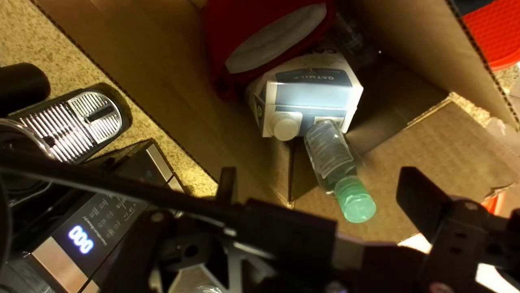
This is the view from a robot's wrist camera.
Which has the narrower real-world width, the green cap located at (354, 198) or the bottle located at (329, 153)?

green cap

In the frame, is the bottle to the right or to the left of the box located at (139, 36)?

right

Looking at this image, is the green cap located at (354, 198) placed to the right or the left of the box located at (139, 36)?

right

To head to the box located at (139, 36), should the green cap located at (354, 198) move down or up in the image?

up

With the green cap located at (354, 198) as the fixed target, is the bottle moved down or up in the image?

down

